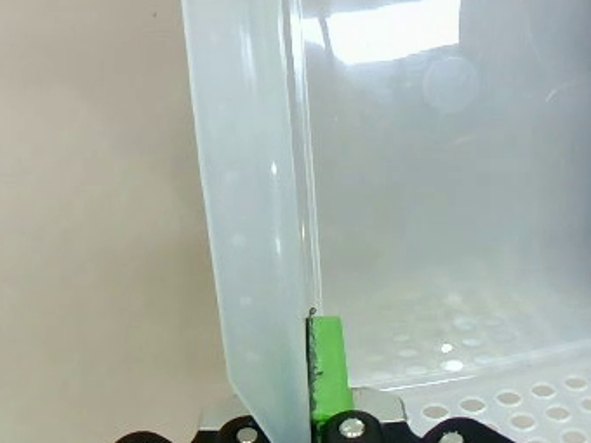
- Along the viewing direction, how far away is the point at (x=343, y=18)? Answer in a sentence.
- The point at (x=343, y=18) is at a depth of 0.174m.
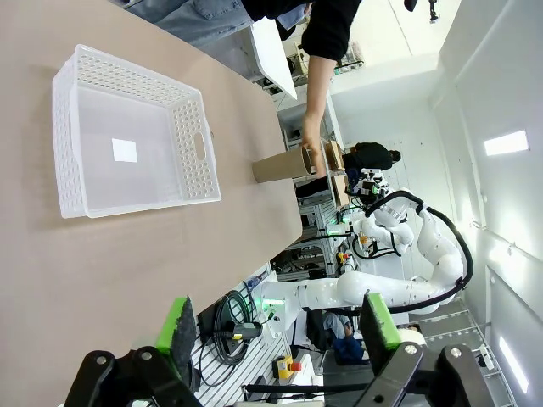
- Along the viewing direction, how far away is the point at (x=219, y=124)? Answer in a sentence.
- The point at (x=219, y=124) is at a depth of 0.741m.
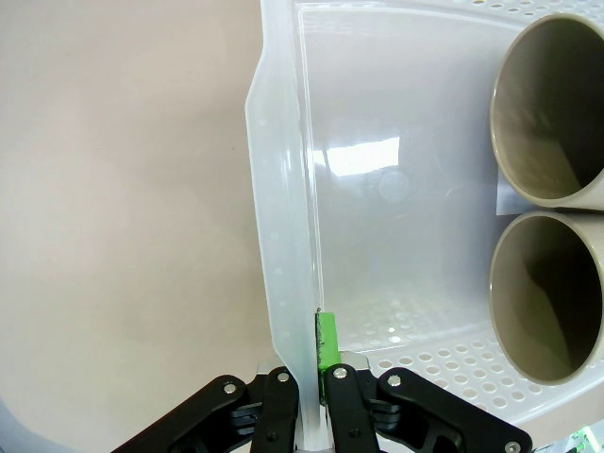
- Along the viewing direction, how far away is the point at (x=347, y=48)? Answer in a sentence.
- The point at (x=347, y=48) is at a depth of 0.160m.
